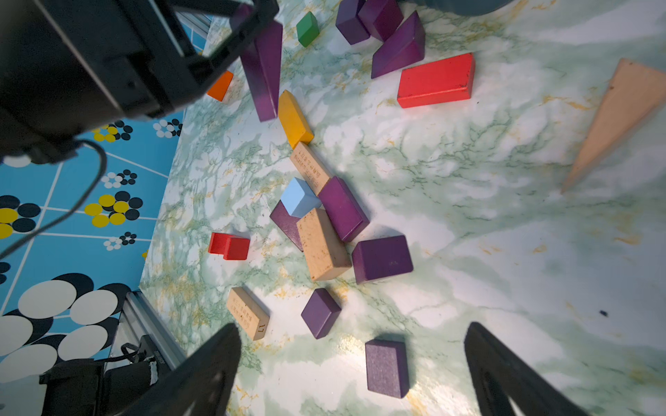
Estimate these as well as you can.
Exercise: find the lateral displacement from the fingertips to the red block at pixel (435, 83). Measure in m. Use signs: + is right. 0.073
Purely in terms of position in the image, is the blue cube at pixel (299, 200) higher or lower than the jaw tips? higher
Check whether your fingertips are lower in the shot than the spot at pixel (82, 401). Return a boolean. false
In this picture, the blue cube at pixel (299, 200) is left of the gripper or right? left
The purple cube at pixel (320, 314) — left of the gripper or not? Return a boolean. true
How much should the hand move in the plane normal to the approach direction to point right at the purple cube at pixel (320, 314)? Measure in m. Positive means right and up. (-0.025, -0.094)
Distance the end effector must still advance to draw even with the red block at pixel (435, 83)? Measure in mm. 153
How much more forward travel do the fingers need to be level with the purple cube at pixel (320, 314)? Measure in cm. 8.8
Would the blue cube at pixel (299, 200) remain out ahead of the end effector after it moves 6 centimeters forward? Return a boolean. true
